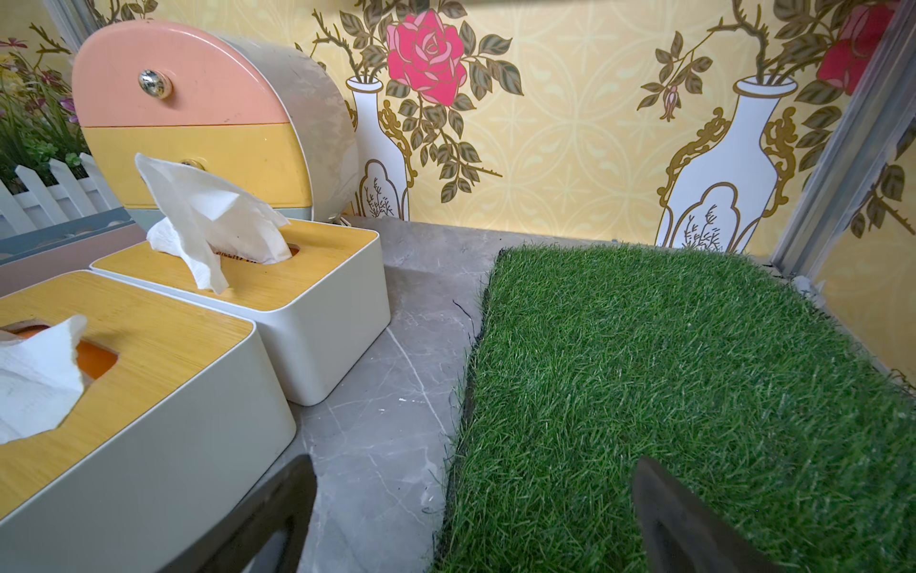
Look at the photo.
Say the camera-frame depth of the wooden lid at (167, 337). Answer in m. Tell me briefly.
0.196 m, roughly.
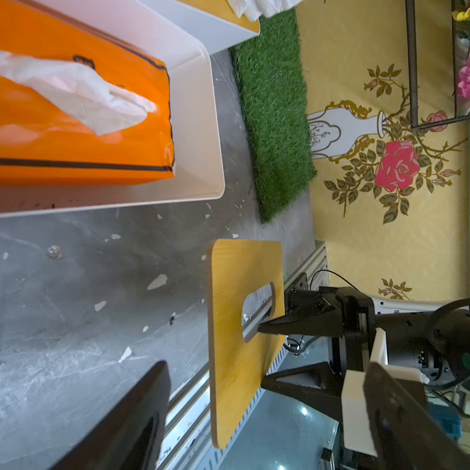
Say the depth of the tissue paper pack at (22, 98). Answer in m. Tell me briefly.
0.124 m, roughly.
